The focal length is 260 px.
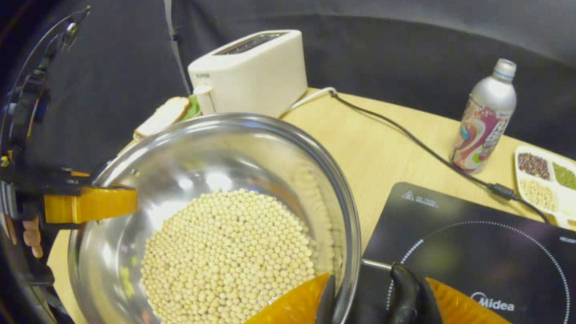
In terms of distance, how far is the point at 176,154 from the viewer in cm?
25.5

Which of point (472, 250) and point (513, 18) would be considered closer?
point (472, 250)

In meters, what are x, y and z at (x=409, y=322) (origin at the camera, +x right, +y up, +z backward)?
(0.049, -0.085, -0.087)

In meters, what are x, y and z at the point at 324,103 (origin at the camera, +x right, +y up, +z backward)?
(0.072, 0.139, -0.528)

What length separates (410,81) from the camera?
0.52 metres

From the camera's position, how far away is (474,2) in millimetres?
313

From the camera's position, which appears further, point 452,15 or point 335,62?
point 335,62

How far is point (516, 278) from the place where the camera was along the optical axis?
0.482 feet

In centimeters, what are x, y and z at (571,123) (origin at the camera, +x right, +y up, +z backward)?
(61.2, 12.6, -30.3)

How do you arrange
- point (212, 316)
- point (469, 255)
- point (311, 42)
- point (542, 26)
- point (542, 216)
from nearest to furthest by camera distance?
point (212, 316)
point (469, 255)
point (542, 216)
point (542, 26)
point (311, 42)

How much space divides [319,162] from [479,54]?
48.1 centimetres

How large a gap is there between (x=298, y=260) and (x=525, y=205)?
0.33 m

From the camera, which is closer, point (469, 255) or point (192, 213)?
point (469, 255)

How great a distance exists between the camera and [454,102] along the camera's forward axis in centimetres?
48.6

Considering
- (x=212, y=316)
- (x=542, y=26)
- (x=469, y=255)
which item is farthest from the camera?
(x=542, y=26)

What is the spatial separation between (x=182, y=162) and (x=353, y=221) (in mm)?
197

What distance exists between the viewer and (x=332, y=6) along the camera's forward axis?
1.606 feet

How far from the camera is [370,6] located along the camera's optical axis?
1.464ft

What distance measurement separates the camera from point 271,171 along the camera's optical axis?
9.22 inches

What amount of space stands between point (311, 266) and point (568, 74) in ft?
2.04

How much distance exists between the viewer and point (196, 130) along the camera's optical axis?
0.25 m

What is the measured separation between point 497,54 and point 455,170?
0.32 meters
